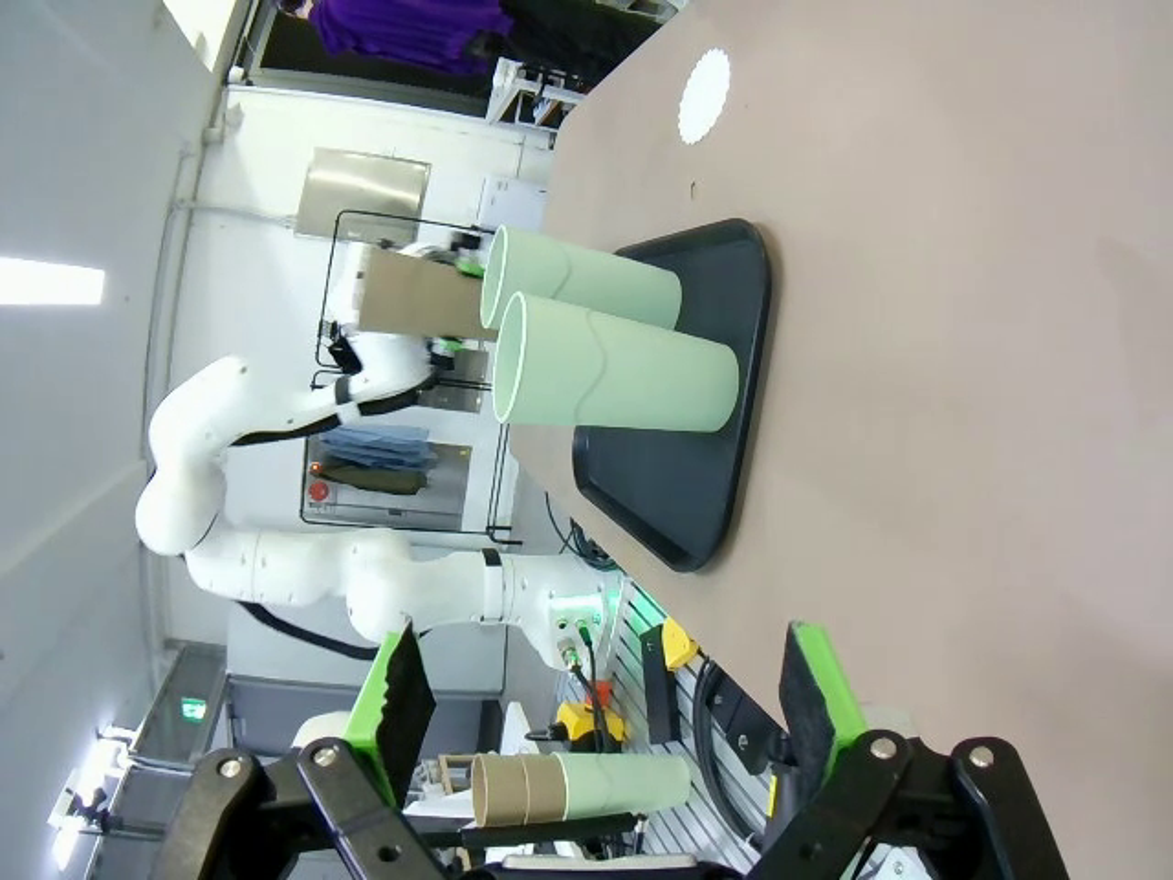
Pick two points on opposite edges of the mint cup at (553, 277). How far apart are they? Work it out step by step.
Physical size ≈ 16.4 cm
Edges: (484, 277), (677, 277)
Size in the image = 677 - 484 = 193 px
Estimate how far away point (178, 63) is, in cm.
285.8
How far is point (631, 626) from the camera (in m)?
0.91
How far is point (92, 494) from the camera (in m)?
2.89
